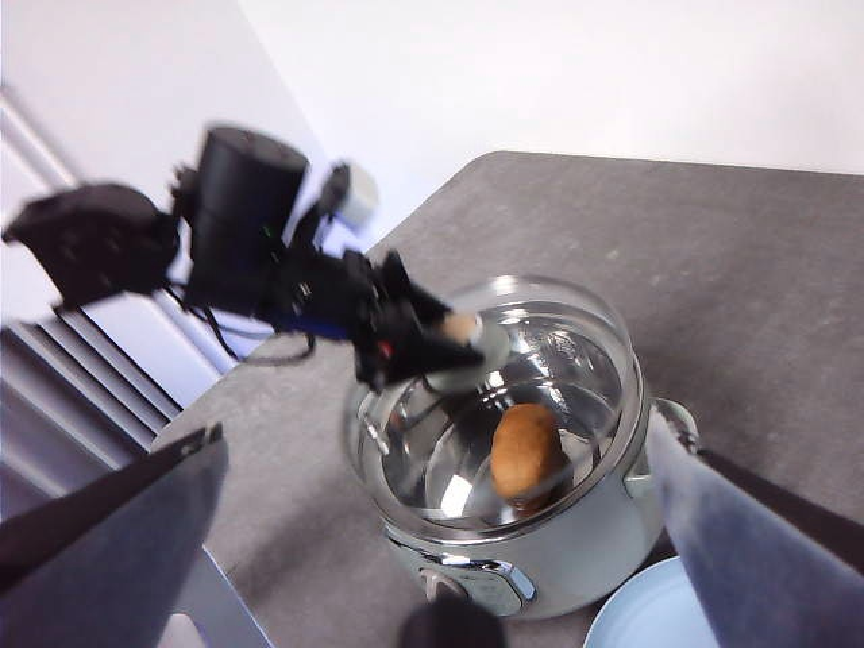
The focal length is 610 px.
If the gripper moved a little to the right in this view, would it get closer to the raised lid? Format: JSON Answer: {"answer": "yes"}
Suppose someone nudged the steamer farther from the gripper. In the camera's view, would it shift left or right? Format: JSON Answer: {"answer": "right"}
Which side of the potato is its far side from the gripper, left or right, as the camera sees it? Format: JSON Answer: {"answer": "right"}
